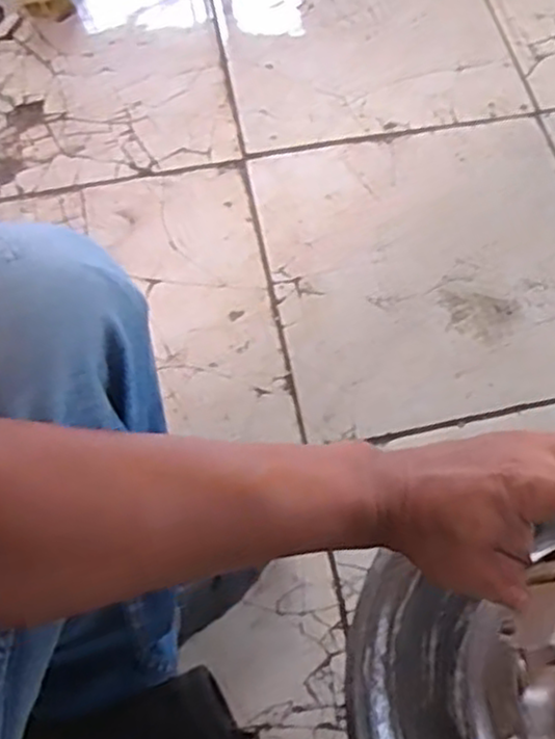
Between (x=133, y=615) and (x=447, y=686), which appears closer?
(x=447, y=686)

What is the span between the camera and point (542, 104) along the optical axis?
0.975 metres

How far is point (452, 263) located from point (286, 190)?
0.749 ft

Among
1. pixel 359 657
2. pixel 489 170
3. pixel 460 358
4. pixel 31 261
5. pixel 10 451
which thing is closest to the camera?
pixel 10 451

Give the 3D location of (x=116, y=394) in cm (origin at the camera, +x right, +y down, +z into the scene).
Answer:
(-8.3, 1.1, 41.3)

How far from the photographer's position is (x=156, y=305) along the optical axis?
869 mm

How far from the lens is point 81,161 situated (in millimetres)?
970

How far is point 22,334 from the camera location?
1.184 feet

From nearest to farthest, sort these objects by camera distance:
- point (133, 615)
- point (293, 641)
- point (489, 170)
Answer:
1. point (133, 615)
2. point (293, 641)
3. point (489, 170)

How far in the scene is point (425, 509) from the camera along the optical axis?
343 millimetres

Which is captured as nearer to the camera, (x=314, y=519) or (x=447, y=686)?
(x=314, y=519)

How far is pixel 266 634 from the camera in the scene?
2.360 ft

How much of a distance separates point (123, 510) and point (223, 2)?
3.143 ft

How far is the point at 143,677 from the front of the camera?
1.957 feet

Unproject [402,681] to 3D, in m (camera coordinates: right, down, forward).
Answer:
(0.072, 0.172, 0.435)

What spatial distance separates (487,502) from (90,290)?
8.39 inches

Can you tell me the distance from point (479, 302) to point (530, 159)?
0.237 m

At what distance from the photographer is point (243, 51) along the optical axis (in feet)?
3.404

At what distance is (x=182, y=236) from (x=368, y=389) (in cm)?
29.5

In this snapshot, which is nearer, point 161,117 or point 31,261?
point 31,261

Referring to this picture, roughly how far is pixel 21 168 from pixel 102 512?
2.479 ft

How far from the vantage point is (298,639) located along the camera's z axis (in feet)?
2.353

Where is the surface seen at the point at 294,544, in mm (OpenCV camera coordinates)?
(9, 79, 358)
